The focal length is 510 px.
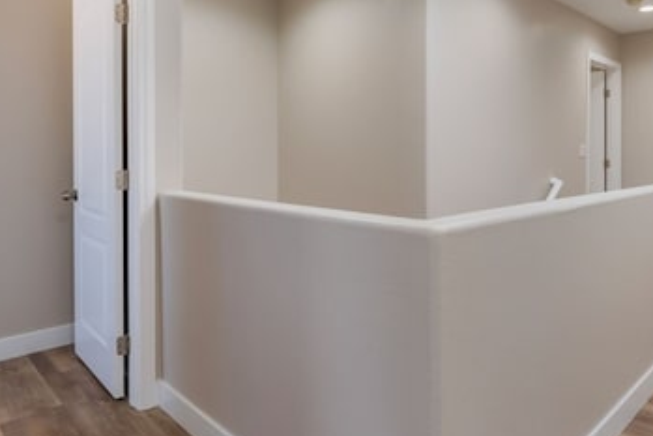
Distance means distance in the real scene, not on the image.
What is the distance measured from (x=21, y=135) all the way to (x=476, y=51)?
9.25ft

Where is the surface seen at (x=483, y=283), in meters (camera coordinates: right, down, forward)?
(0.42, 0.17, 1.31)

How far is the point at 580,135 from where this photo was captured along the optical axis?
439 cm

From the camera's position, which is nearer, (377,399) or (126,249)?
(377,399)

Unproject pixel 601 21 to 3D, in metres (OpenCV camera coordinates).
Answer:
(2.77, -1.97, 4.55)

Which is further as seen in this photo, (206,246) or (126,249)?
(126,249)

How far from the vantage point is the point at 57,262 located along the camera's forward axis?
3.43m

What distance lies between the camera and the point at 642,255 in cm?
215

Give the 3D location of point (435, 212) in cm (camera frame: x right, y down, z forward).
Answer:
(67, -4, 305)

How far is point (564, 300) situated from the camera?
163cm

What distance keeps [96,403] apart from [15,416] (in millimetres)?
308

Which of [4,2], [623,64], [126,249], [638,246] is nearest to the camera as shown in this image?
[638,246]

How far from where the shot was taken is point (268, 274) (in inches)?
69.3

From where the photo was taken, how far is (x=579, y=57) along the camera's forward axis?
4.32 metres

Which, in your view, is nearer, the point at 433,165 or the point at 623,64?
the point at 433,165

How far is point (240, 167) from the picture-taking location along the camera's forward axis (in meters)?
4.08

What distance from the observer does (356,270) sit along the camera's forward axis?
1.39 metres

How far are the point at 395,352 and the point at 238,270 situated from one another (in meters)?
0.80

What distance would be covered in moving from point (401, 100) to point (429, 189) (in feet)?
1.96

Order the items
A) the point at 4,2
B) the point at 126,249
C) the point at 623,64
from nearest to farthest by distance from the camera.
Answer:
the point at 126,249 → the point at 4,2 → the point at 623,64

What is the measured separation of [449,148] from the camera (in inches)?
122

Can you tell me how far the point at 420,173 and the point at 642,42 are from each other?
3.76 m

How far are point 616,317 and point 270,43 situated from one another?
10.8 ft
